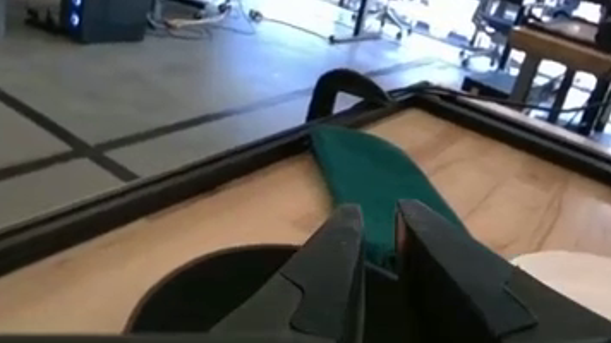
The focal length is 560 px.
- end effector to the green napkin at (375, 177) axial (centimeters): 38.8
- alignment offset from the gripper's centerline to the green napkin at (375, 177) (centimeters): right by 3.7; down by 16.9
